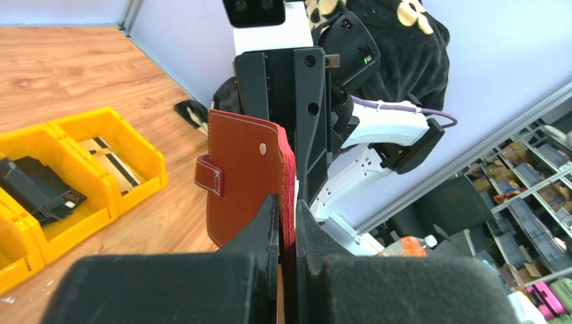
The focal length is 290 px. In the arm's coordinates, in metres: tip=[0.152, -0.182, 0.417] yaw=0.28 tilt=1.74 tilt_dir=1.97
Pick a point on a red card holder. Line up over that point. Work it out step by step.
Red card holder: at (245, 170)
Where the gripper would land: below the picture
Offset right in the picture: about -0.022 m
Offset up in the picture: about 0.023 m
Picture right, in the arm's axes = (cos(yaw), sin(yaw)) = (cos(0.28), sin(0.28)) = (0.961, 0.276)
Picture up, in the arm's axes = (-sin(yaw), cos(yaw)) = (-0.276, 0.961)
Move = offset right * picture right + offset up * picture up = -0.022 * (0.961, 0.276) + 0.023 * (-0.276, 0.961) = (-0.027, 0.016) m
Target = tip + move = (0.152, -0.182) + (-0.027, 0.016) = (0.125, -0.166) m
Distance to move = sqrt((-0.027)^2 + 0.016^2) = 0.031 m
Lined up before the move (within 0.02 m)? 0.031 >= 0.02, so no
